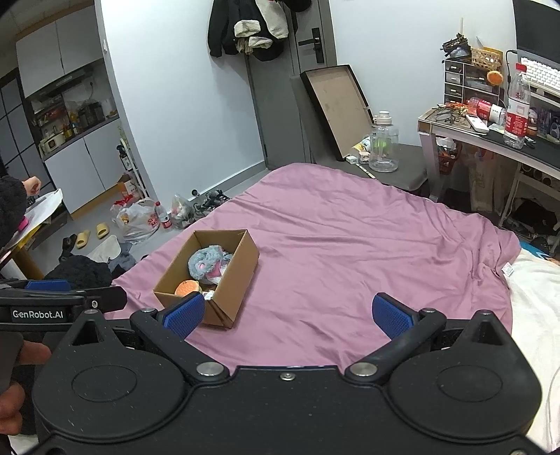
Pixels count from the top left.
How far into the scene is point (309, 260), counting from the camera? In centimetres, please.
55.5 cm

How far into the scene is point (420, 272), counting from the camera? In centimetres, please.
48.0 cm

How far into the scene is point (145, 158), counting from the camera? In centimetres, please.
134.3 cm

